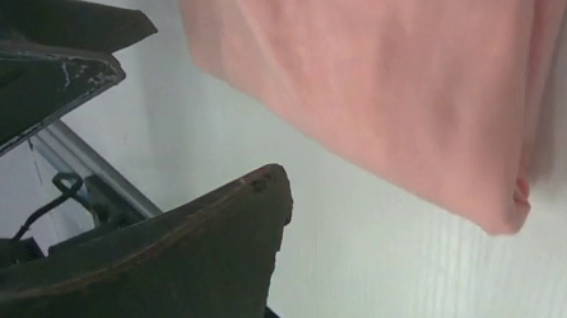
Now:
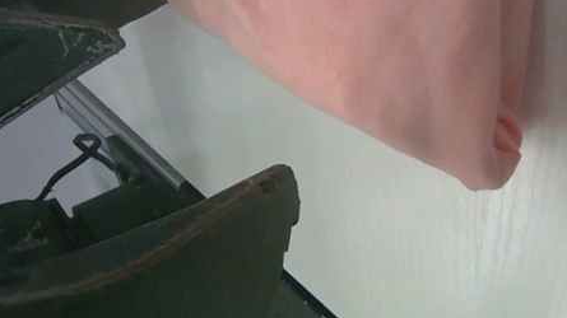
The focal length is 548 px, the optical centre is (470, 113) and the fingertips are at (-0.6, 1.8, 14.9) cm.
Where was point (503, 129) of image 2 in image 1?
[517, 185]
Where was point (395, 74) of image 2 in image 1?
[432, 136]
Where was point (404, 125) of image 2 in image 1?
[435, 179]
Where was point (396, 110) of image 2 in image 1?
[430, 166]
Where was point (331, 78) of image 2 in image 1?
[370, 136]
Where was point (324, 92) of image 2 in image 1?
[360, 147]
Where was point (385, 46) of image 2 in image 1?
[424, 113]
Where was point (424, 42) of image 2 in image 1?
[456, 112]
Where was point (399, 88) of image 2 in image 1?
[434, 148]
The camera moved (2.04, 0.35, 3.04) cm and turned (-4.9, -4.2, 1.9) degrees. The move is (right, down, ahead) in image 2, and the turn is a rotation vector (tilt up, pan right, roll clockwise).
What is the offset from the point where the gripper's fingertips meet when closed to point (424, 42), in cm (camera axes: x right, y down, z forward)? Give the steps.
In image 1: (456, 112)
Lens distortion: small
Corrected for the turn = (456, 112) rotated by (4.9, 4.2, -1.9) degrees = (495, 65)
Parallax in x = 495 - 424 = 71 px
Pixels from centre = 495 - 470 = 25 px
Depth = (focal length * move right - pixels from centre * move ahead) / parallax = (548 * 2.04 - 25 * 3.04) / 71 = (1117.92 - 76) / 71 = 1041.92 / 71 = 14.7 cm
Right of the camera = (x - centre x) * depth / focal length = (424 - 470) * 14.7 / 548 = -1.2 cm
Down from the camera = (y - centre y) * depth / focal length = (42 - 113) * 14.7 / 548 = -1.9 cm
From the fingertips = (right, down, depth) - fingertips = (-1.2, -1.9, 14.7) - (-0.6, 1.8, 14.9) = (-0.6, -3.7, -0.2) cm
Between the fingers? no
